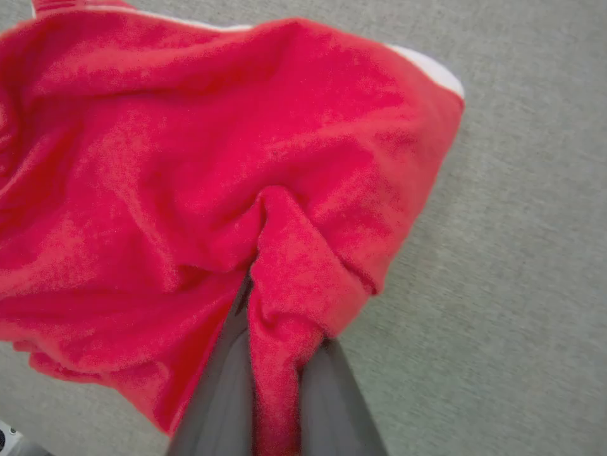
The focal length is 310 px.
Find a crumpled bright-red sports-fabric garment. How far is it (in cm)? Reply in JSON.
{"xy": [127, 159], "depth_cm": 11.5}
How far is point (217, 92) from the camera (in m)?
0.12
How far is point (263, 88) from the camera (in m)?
0.12
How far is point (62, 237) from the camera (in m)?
0.12
